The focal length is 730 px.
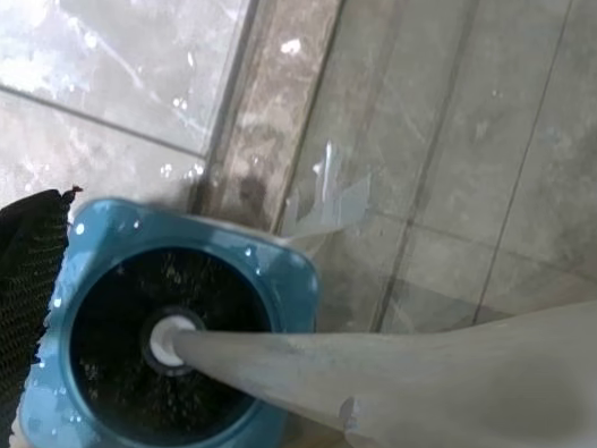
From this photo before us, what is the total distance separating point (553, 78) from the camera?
19.62 inches

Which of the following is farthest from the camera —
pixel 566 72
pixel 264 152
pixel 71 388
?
pixel 566 72

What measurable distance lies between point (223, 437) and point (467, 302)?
246 millimetres

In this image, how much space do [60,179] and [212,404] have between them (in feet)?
0.687

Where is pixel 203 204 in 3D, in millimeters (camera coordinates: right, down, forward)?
(-56, -11, 426)

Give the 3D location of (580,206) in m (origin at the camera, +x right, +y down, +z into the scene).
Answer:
(0.190, -0.011, 0.507)

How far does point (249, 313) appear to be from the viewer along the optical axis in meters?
0.286

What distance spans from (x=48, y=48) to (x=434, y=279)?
0.275 m

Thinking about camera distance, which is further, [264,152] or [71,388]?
[264,152]

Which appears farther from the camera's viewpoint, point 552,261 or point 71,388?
point 552,261

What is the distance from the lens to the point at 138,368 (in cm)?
27.8

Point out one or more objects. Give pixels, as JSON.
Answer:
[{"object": "white handle", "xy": [563, 388]}]

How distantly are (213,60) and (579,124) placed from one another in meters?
0.248

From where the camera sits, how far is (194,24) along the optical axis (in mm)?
451

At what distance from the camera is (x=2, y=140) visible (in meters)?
0.424

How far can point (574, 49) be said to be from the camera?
0.502 metres

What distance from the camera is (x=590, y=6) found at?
1.655 ft

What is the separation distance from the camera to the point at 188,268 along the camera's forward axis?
281 mm
